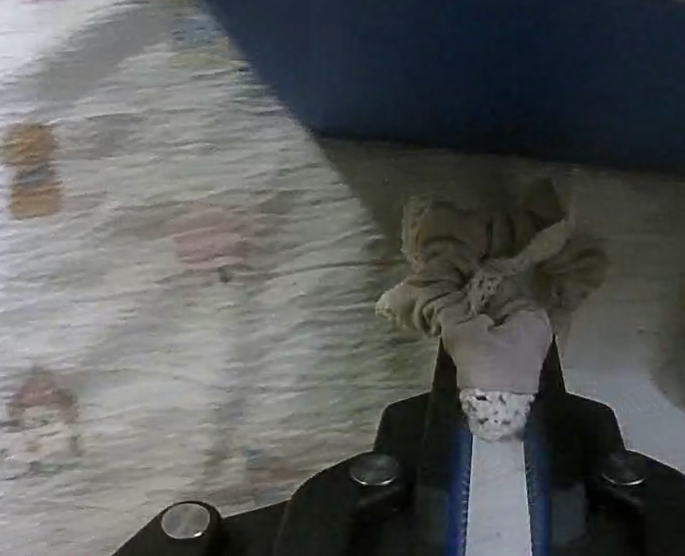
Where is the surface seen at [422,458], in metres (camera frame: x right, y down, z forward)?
(0.011, 0.027, 0.088)

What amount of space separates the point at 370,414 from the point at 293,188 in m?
0.059

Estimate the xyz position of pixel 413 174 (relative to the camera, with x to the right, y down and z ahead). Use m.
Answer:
(0.018, -0.026, 0.153)

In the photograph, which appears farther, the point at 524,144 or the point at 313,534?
the point at 524,144

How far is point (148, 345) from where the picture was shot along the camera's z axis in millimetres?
157

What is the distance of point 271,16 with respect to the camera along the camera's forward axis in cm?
6.7

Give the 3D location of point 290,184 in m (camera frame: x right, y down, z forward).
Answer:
(-0.014, -0.023, 0.156)

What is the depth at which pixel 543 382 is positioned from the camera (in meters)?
0.098

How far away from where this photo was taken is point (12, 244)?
0.532 feet

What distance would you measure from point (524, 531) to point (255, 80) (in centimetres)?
13.6

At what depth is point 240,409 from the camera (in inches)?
6.01

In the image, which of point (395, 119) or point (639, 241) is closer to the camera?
point (395, 119)

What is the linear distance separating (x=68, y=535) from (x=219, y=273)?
88 millimetres

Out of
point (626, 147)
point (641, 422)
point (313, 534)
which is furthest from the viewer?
point (641, 422)

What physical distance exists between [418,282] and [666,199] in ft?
0.248

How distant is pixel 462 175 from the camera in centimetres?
15.2

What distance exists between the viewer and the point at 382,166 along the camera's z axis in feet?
0.506

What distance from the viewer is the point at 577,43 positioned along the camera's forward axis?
57mm

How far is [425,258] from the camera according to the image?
130 mm

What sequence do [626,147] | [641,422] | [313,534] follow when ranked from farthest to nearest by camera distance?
[641,422] > [626,147] > [313,534]

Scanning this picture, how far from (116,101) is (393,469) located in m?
0.131
